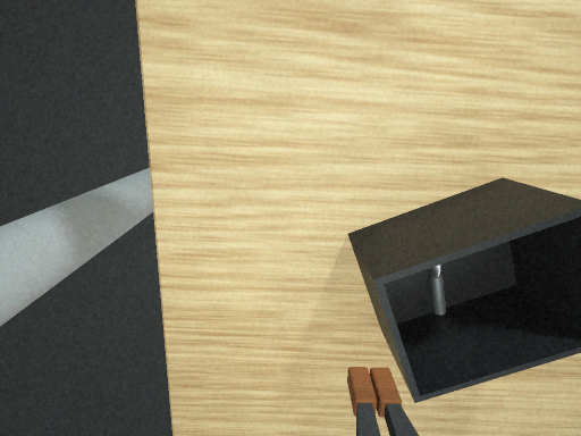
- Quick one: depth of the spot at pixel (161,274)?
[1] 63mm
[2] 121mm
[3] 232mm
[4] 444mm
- [3] 232mm
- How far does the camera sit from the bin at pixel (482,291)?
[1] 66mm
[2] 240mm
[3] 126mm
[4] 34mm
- [2] 240mm
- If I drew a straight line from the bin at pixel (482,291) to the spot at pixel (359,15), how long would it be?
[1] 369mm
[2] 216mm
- [2] 216mm
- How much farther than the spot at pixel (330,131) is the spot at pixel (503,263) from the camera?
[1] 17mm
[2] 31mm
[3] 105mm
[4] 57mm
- [2] 31mm
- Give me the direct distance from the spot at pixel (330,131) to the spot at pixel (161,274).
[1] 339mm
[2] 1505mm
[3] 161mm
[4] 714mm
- [3] 161mm
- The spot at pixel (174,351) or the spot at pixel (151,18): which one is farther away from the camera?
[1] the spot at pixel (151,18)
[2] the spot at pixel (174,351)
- [2] the spot at pixel (174,351)
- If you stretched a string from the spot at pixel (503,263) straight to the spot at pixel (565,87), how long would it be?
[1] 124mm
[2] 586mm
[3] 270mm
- [1] 124mm
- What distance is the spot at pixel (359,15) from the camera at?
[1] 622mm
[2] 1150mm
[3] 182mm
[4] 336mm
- [3] 182mm
